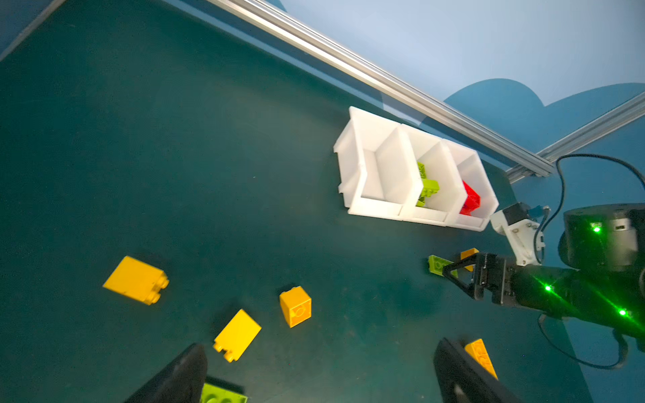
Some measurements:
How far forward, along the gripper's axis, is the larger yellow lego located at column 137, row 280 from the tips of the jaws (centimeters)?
10.9 cm

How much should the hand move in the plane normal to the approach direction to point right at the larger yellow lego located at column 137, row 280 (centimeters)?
Left 18.2 cm; down 7.3 cm

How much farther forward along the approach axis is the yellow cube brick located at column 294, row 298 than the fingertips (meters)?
0.148 m

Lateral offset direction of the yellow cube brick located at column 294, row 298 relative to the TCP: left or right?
Left

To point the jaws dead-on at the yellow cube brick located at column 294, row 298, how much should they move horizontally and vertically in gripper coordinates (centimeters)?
Left 3.2 cm; down 13.8 cm

